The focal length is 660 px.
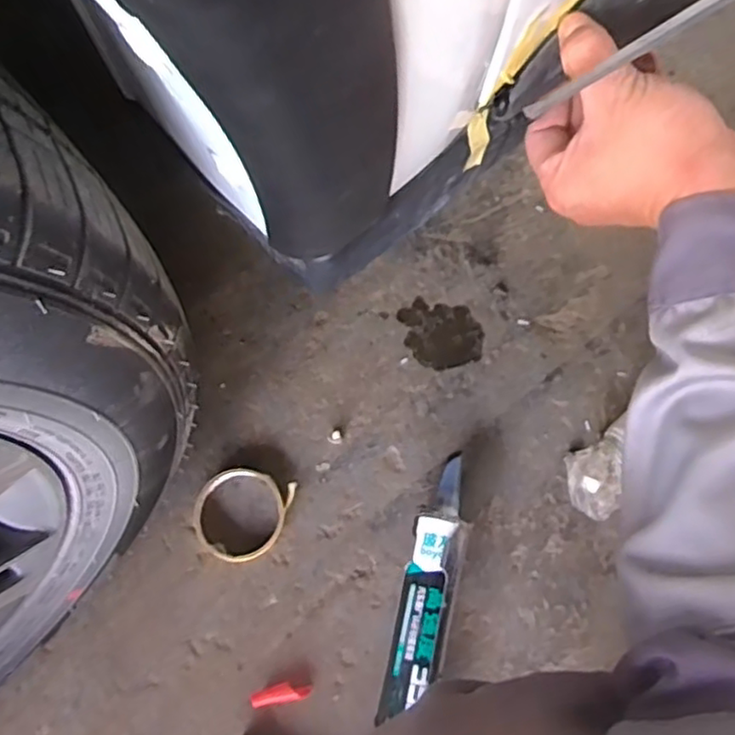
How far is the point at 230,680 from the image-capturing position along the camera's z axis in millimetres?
558

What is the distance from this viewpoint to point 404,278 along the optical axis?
69.5cm

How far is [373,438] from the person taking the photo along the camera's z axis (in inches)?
25.08

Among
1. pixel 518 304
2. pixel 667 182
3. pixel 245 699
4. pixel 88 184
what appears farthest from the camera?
pixel 518 304

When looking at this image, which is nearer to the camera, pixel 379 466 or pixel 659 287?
pixel 659 287

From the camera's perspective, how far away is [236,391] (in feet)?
2.12

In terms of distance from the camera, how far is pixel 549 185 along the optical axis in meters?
0.37

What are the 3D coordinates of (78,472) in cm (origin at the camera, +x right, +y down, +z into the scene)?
(-15.2, 5.5, 34.9)

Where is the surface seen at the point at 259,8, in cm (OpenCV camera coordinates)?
(-2.3, -7.5, 13.8)

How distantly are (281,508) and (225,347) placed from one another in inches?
6.79

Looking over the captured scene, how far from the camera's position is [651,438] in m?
0.33

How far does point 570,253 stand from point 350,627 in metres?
0.44

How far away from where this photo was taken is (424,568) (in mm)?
555

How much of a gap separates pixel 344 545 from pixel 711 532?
0.38 meters

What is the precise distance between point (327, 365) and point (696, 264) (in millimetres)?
405

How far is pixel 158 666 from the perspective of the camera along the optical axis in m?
0.56

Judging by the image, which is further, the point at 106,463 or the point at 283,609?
the point at 283,609

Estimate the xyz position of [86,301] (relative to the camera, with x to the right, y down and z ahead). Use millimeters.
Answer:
(-103, -24, 244)

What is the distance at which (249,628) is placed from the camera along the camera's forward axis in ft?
1.88

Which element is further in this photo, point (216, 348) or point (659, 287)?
point (216, 348)

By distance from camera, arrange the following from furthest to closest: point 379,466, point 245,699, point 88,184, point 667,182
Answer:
point 379,466 > point 245,699 > point 667,182 > point 88,184

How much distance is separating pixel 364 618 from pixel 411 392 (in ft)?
0.70

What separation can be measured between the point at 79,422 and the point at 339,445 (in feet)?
1.16
